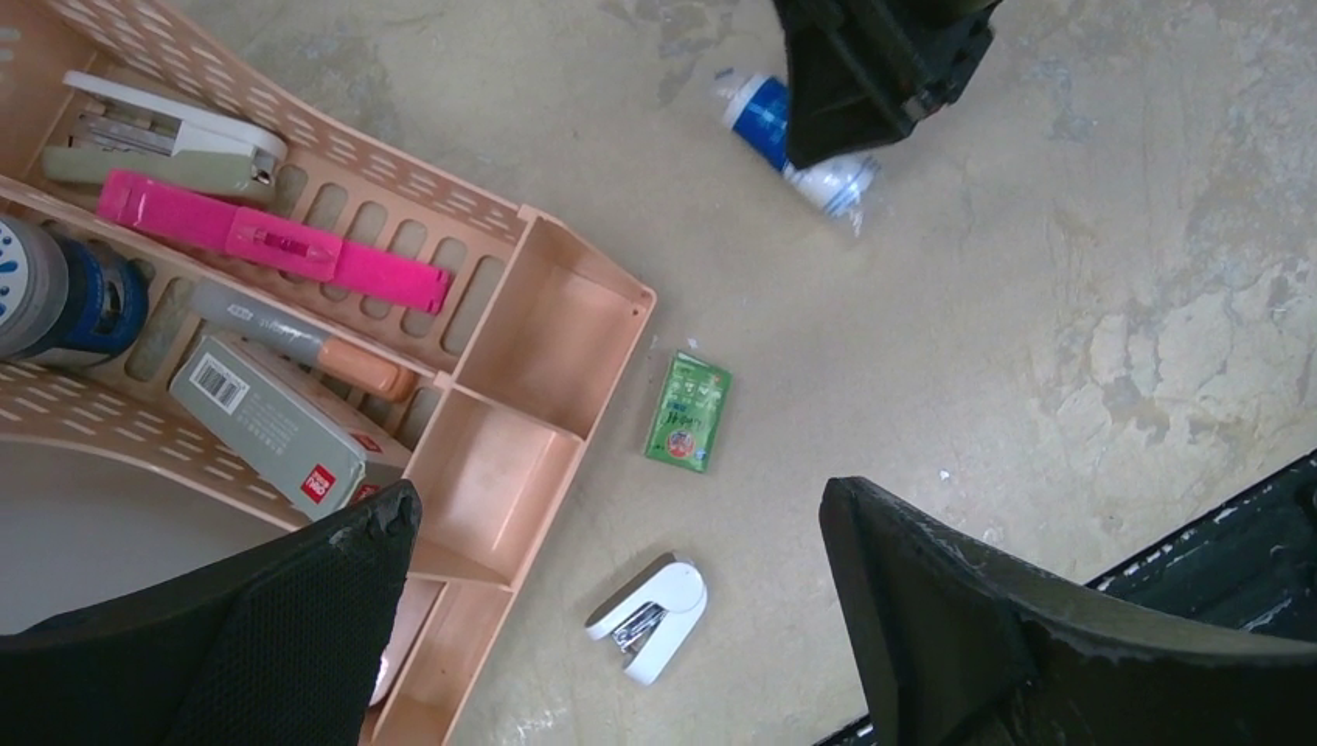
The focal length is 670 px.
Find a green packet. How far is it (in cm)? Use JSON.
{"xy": [698, 384], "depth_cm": 35.7}
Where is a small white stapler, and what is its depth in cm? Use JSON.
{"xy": [651, 613], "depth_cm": 34.5}
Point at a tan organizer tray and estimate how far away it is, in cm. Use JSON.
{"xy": [519, 356], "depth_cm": 36.6}
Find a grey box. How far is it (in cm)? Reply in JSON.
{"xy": [308, 442], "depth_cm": 28.0}
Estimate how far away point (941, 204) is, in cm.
39.7
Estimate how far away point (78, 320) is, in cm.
30.4
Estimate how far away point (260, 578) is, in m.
0.09
